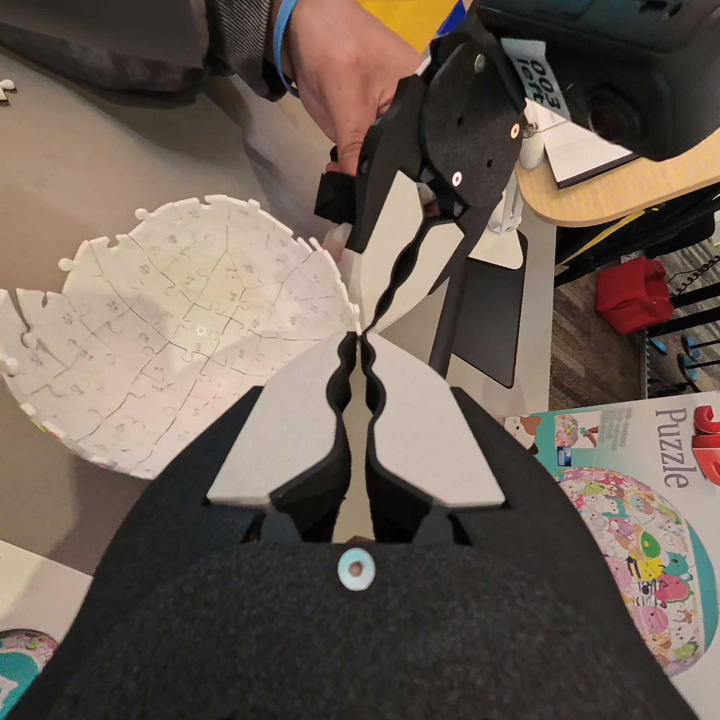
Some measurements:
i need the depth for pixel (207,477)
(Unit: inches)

2.6 inches

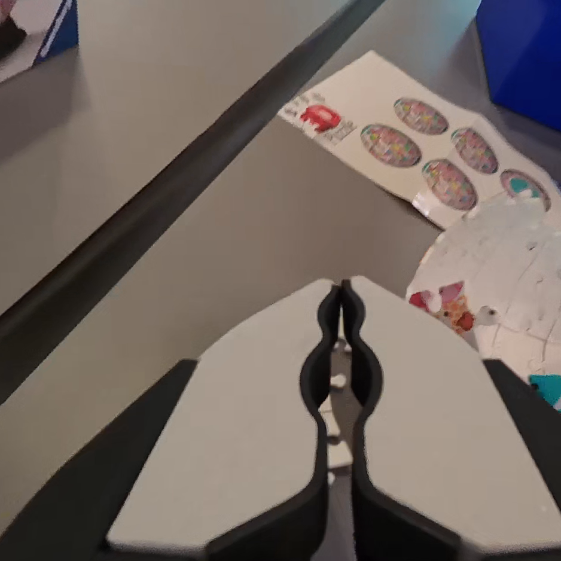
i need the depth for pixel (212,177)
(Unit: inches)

10.7 inches

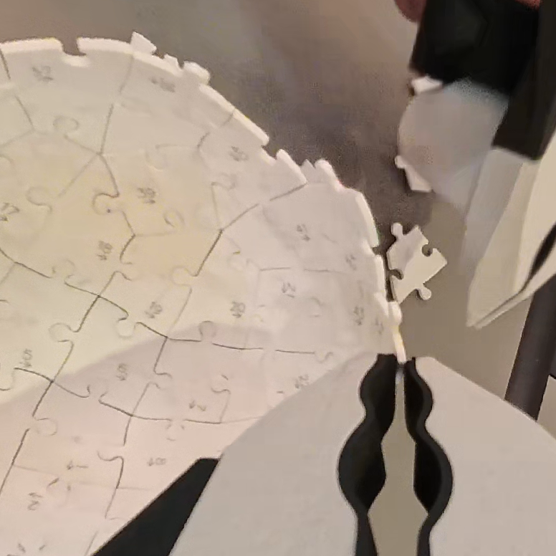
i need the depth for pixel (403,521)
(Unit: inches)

8.7 inches

